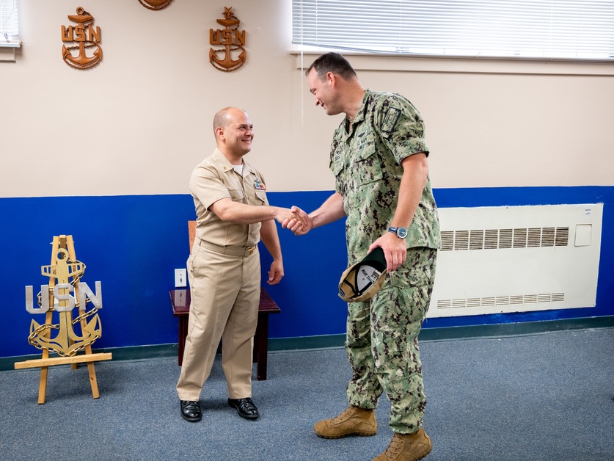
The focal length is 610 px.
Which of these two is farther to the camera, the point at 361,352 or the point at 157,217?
the point at 157,217

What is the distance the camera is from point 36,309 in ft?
10.0

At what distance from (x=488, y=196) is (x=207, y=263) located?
6.85ft

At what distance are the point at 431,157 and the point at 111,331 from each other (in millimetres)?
2266

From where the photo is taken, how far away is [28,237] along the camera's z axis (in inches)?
134

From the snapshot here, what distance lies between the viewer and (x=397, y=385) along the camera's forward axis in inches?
92.1

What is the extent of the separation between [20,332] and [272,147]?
1819 millimetres

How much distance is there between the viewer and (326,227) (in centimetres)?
385

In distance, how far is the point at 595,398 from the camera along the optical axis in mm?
3155

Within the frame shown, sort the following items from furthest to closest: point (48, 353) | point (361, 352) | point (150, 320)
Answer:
point (150, 320), point (48, 353), point (361, 352)

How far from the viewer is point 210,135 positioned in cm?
359

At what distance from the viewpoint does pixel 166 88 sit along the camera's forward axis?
3.49 meters

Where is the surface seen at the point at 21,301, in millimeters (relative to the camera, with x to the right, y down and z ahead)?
(-1629, 404, 3447)

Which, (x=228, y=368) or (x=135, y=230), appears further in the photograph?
(x=135, y=230)

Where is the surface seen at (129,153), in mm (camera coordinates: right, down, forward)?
(-1023, -446, 3491)

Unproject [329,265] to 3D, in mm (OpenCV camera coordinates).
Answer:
(145, 222, 3871)

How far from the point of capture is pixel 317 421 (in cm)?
288

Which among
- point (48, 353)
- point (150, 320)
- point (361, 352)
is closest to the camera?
point (361, 352)

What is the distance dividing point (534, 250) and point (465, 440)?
1.83m

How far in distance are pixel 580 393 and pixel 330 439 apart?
4.75ft

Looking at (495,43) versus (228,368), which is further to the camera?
(495,43)

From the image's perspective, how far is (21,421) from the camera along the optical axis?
2.83 metres

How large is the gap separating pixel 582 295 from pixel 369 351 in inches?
92.3
